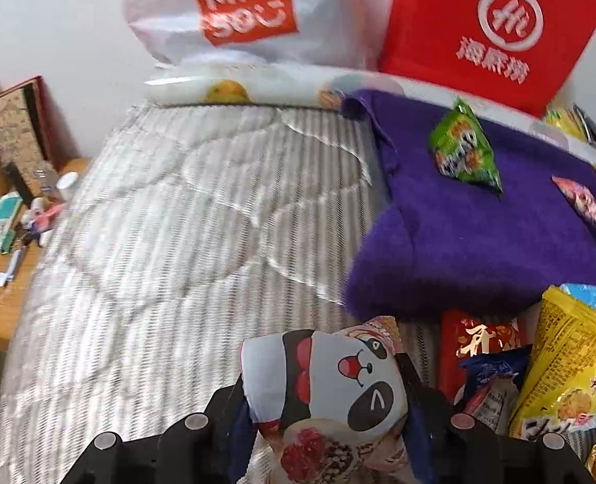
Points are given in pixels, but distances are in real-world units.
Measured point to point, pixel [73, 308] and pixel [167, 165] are 13.3 cm apart.
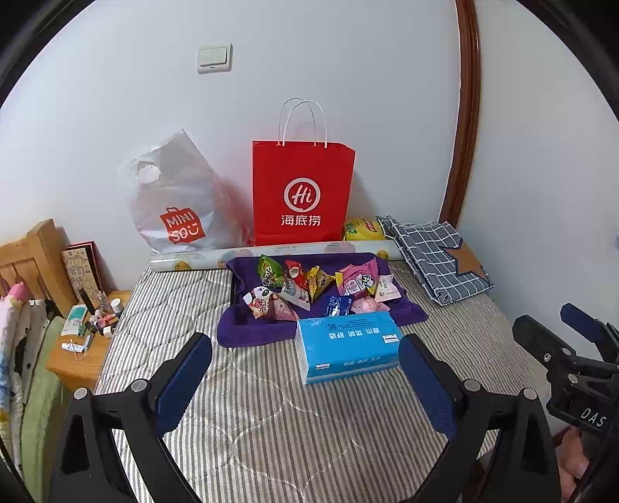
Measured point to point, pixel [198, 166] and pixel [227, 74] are 27.6 cm apart.
